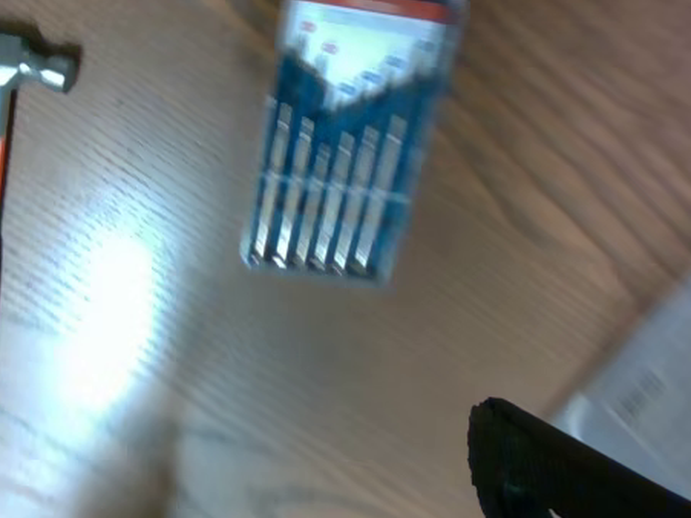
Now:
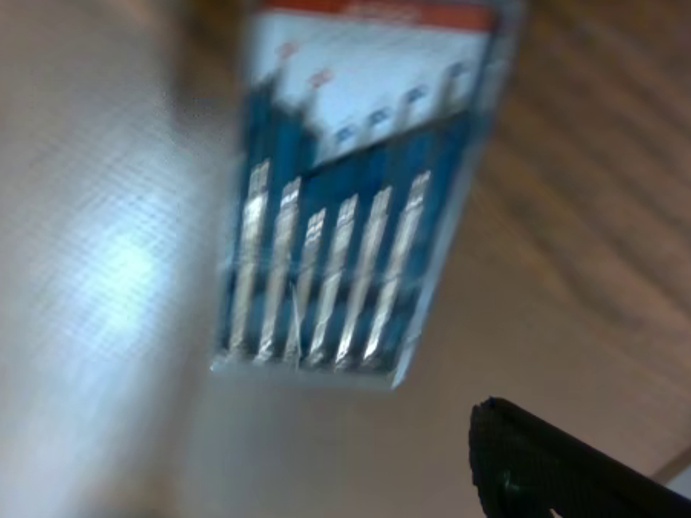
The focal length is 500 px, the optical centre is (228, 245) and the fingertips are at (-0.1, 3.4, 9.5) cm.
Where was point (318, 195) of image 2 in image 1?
[326, 133]
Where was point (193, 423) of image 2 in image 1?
[219, 326]
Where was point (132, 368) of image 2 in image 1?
[175, 278]
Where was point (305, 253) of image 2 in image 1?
[315, 177]
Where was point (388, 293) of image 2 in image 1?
[376, 211]
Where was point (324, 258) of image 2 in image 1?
[328, 181]
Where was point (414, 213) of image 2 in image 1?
[394, 151]
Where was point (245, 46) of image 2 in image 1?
[281, 24]
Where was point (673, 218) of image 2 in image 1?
[574, 162]
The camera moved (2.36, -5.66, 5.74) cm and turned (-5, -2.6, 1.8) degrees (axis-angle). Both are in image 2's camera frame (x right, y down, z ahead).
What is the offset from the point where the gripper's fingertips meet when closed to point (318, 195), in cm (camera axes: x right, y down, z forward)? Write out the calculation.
Same point in image 1: (326, 133)
Lens distortion: small
Without the rotation = (326, 133) rotated by (5, 2.6, -1.8) degrees = (348, 81)
Shift in y = 81 - 195 = -114 px
Pixels from centre = 81 - 245 = -164 px
Depth = (focal length * move down - pixels from centre * move ahead) / shift = (500 * (-5.66) - (-164) * 5.74) / (-114) = (-2830 - (-941.36)) / (-114) = -1888.64 / (-114) = 16.6 cm
Right of the camera = (x - centre x) * depth / focal length = (318 - 228) * 16.6 / 500 = 3.0 cm
Down from the camera = (y - centre y) * depth / focal length = (195 - 245) * 16.6 / 500 = -1.7 cm
From the fingertips = (right, down, depth) - fingertips = (3.0, -1.7, 16.6) - (-0.1, 3.4, 9.5) = (3.1, -5.1, 7.1) cm
Is that point where the fingertips would close? no
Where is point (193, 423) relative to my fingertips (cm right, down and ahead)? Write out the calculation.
Same point in image 1: (219, 326)
Lens distortion: small
Without the rotation = (219, 326) rotated by (5, 2.6, -1.8) degrees = (244, 282)
Shift in y = 282 - 423 = -141 px
Pixels from centre = 282 - 245 = 37 px
Depth = (focal length * move down - pixels from centre * move ahead) / shift = (500 * (-5.66) - 37 * 5.74) / (-141) = (-2830 - 212.38) / (-141) = -3042.38 / (-141) = 21.6 cm
Right of the camera = (x - centre x) * depth / focal length = (193 - 228) * 21.6 / 500 = -1.5 cm
Down from the camera = (y - centre y) * depth / focal length = (423 - 245) * 21.6 / 500 = 7.7 cm
From the fingertips = (right, down, depth) - fingertips = (-1.5, 7.7, 21.6) - (-0.1, 3.4, 9.5) = (-1.4, 4.3, 12.1) cm
Is that point where the fingertips would close? no
